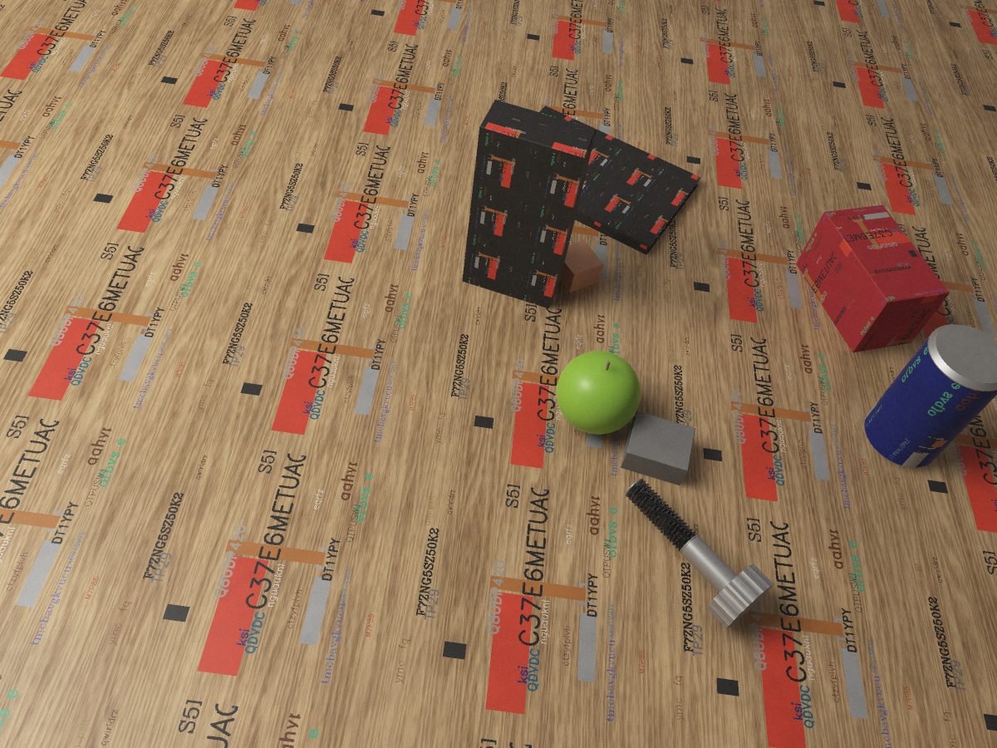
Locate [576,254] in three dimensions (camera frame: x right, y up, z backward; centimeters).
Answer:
(7.4, 11.4, -83.5)

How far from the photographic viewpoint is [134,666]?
1.925ft

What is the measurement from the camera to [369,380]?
75.1cm

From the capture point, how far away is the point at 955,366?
67.0 centimetres

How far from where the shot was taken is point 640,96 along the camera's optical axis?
3.432 feet

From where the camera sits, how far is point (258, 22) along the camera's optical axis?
1051 mm

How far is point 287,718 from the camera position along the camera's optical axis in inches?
22.74

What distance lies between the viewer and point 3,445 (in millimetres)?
675

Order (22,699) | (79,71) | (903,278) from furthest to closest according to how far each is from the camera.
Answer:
(79,71)
(903,278)
(22,699)

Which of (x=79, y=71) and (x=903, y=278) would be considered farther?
(x=79, y=71)

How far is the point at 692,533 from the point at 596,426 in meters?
0.114

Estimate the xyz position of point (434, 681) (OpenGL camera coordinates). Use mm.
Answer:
(-44, -212, -603)

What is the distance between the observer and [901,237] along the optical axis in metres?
0.830

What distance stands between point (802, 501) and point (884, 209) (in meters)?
0.320

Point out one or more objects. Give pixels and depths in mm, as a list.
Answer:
- can [934,396]: 686 mm
- block [658,448]: 711 mm

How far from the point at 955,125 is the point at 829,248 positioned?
39.4 centimetres

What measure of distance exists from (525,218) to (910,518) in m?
0.408

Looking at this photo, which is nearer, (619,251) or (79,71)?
(619,251)
